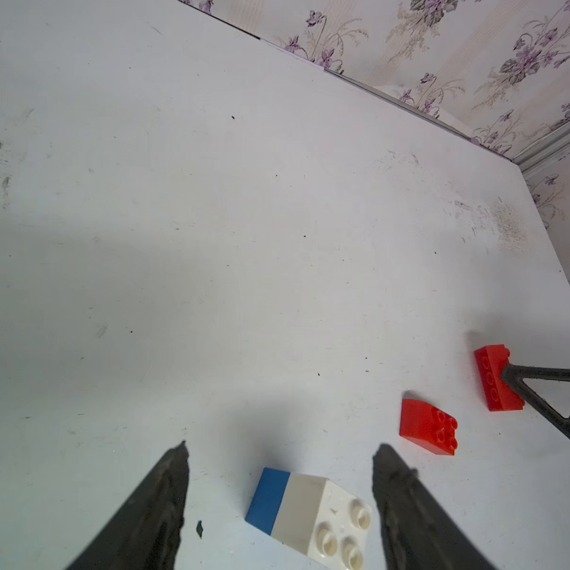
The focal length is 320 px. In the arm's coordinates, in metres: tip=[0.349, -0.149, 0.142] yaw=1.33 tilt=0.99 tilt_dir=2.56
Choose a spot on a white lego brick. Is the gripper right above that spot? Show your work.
White lego brick: pixel (323, 521)
Where the gripper would land: (184, 451)
Error right in the image ≈ 0.055 m
Error up in the image ≈ -0.029 m
Image right, in the arm's axes = (cos(yaw), sin(yaw)) = (cos(1.33), sin(1.33)) = (0.238, 0.971)
Image up, in the arm's axes = (-sin(yaw), cos(yaw)) = (-0.971, 0.238)
Move = error right · image right + error up · image up = 0.055 · (0.238, 0.971) + (-0.029) · (-0.971, 0.238) = (0.041, 0.047) m
Target = tip + move = (0.349, -0.149) + (0.041, 0.047) = (0.390, -0.102) m
Length of the move = √(0.041² + 0.047²) = 0.062 m
Lined up (within 0.02 m)? 0.062 ≥ 0.02, so no
